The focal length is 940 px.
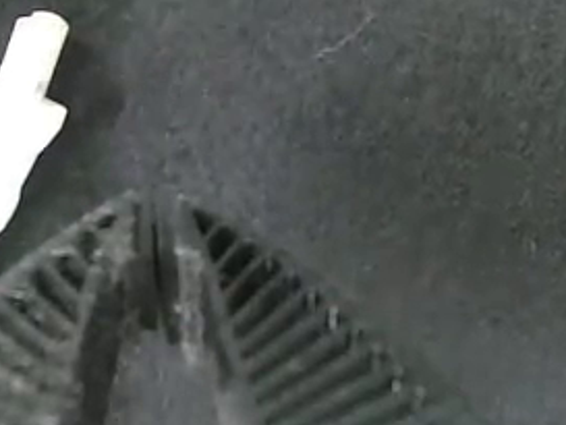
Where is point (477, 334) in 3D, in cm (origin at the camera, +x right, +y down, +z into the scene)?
(3.4, 2.1, 17.1)

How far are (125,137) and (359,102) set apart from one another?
1.62 inches

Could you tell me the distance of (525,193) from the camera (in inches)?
6.59

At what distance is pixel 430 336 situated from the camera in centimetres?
17.1

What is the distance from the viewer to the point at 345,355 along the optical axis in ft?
0.34

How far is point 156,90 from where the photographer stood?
0.16 meters

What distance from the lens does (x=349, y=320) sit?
108 millimetres

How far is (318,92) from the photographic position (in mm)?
162

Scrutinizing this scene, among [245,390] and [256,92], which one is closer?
[245,390]

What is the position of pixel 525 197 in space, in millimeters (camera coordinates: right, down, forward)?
(42, -3, 168)

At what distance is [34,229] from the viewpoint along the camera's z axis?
0.537ft

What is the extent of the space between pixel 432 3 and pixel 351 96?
0.070 ft

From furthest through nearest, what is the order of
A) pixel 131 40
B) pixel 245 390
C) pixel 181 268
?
pixel 131 40, pixel 181 268, pixel 245 390

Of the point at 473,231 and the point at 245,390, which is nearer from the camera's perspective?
the point at 245,390

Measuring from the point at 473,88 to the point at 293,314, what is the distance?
0.07 metres

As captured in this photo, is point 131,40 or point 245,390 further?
point 131,40

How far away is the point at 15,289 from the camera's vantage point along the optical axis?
108 millimetres

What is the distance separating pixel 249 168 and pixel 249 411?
0.07 metres

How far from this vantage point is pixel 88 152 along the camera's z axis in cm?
16.2

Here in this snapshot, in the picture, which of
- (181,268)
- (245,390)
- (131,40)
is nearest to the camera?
(245,390)

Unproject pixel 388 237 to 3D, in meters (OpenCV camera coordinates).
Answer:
(0.018, 0.004, 0.167)
